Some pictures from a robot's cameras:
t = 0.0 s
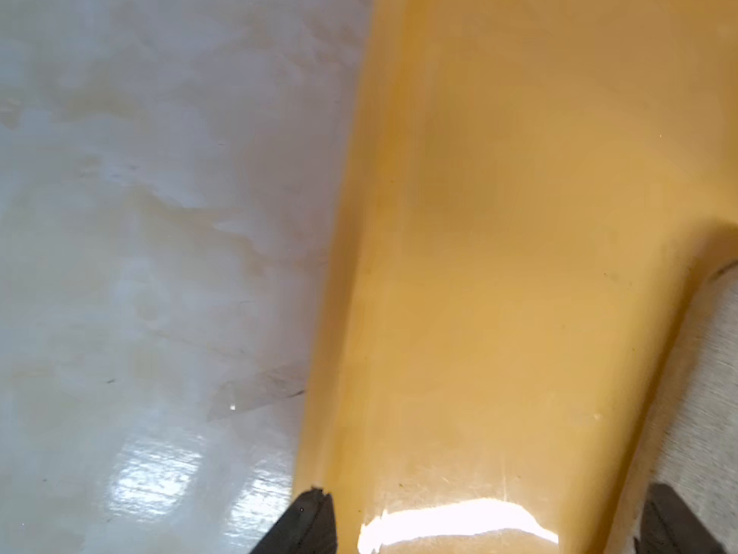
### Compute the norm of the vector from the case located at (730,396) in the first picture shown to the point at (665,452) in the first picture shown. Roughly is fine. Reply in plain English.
approx 36 mm

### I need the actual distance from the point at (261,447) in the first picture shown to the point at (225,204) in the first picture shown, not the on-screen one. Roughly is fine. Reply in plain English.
Around 85 mm.

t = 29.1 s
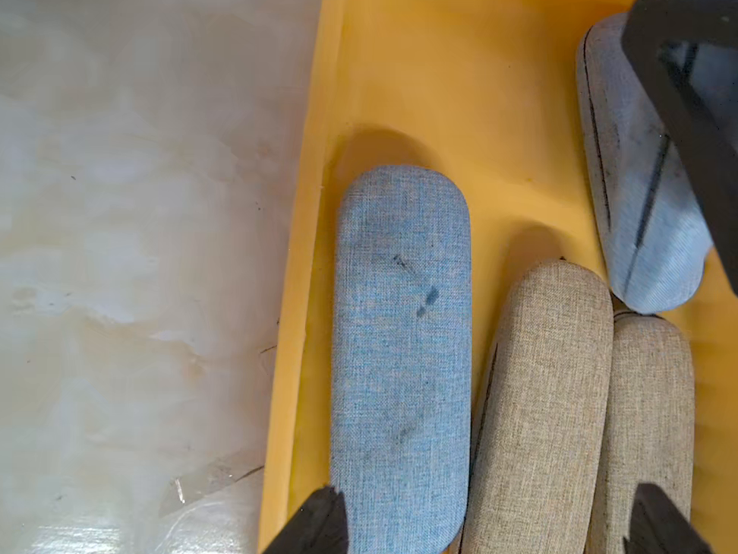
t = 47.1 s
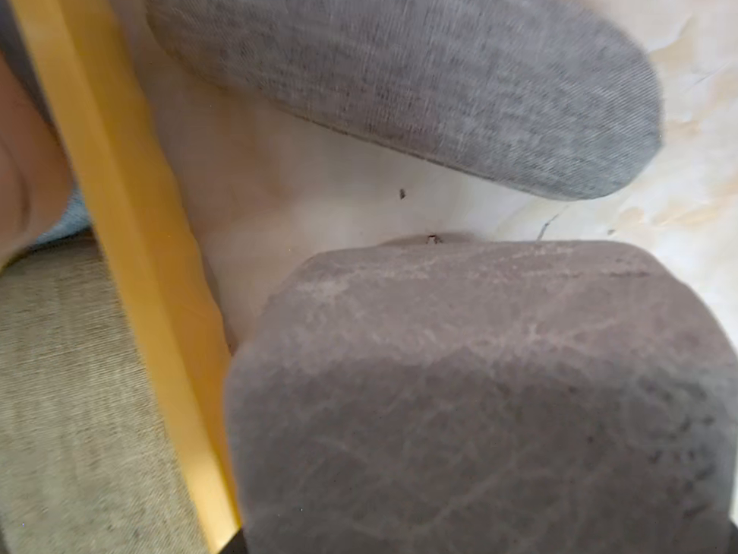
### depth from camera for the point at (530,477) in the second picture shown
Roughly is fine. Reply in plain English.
It's roughly 222 mm from the lens.

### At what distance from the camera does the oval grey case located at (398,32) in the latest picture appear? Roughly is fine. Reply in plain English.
Approximately 141 mm.

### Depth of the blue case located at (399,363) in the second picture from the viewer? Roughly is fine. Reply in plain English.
It's 213 mm away.

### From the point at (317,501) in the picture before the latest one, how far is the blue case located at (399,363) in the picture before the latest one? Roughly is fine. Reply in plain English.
About 121 mm.

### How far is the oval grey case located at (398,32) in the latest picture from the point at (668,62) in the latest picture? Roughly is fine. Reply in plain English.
I get 111 mm.

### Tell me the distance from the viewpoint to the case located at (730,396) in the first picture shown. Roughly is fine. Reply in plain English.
Maybe 180 mm.

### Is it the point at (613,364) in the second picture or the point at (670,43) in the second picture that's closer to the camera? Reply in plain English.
Pretty sure it's the point at (670,43) in the second picture.

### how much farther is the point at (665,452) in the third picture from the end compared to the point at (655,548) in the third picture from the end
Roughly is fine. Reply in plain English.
93 mm behind.

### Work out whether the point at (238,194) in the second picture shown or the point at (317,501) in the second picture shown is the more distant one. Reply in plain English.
the point at (238,194) in the second picture shown

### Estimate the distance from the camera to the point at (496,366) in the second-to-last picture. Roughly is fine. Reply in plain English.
234 mm or so.

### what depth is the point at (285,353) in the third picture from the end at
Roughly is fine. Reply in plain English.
Somewhere near 205 mm.

